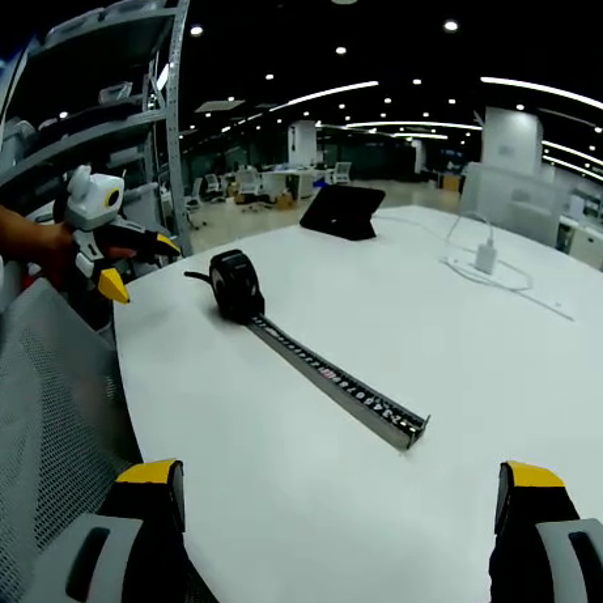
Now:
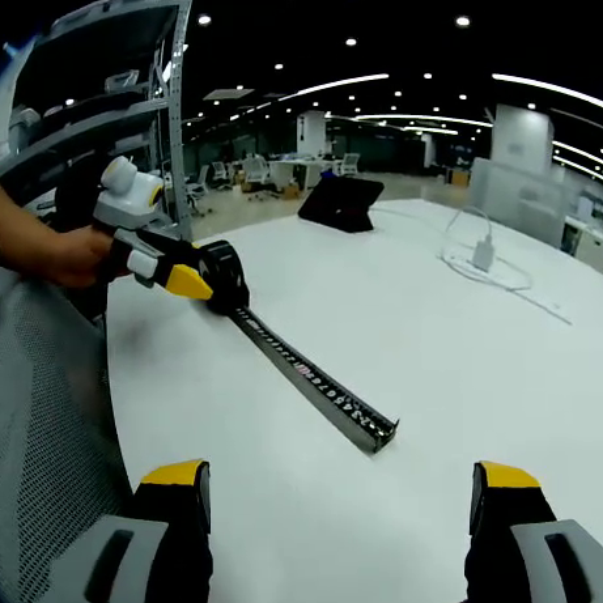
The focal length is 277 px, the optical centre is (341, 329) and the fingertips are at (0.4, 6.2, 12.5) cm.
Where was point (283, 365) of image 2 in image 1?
[306, 370]
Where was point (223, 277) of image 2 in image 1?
[238, 286]
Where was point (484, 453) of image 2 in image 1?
[507, 447]
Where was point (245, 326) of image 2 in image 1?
[263, 334]
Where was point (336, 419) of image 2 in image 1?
[367, 418]
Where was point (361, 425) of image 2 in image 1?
[393, 423]
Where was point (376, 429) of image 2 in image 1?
[407, 426]
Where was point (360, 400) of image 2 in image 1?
[389, 400]
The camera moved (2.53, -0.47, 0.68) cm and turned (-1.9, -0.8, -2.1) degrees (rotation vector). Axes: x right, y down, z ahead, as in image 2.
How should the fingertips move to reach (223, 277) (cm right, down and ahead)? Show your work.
Match in image 1: (238, 286)
Lens distortion: too large to triangulate
Depth: about 31.2 cm
Right of the camera: about -14.4 cm
Down from the camera: about -6.3 cm
From the fingertips = (right, down, depth) - fingertips = (-14.4, -6.3, 31.2) - (0.4, 6.2, 12.5) = (-14.8, -12.5, 18.7) cm
Would the fingertips close on that exact spot? no
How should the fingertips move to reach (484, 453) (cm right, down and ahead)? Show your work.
Match in image 1: (507, 447)
Lens distortion: too large to triangulate
Depth: about 19.1 cm
Right of the camera: about 11.9 cm
Down from the camera: about 10.3 cm
From the fingertips = (right, down, depth) - fingertips = (11.9, 10.3, 19.1) - (0.4, 6.2, 12.5) = (11.5, 4.1, 6.6) cm
Would the fingertips close on that exact spot? no
